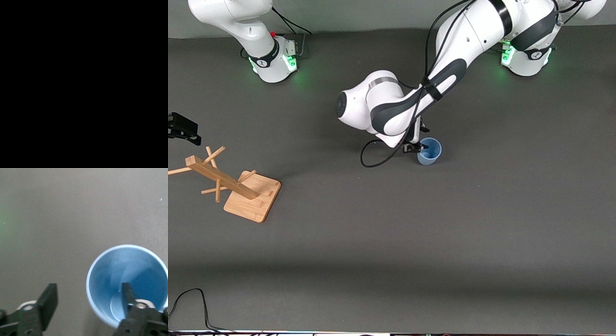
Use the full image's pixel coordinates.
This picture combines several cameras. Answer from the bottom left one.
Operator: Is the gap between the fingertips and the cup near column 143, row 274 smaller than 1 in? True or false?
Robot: False
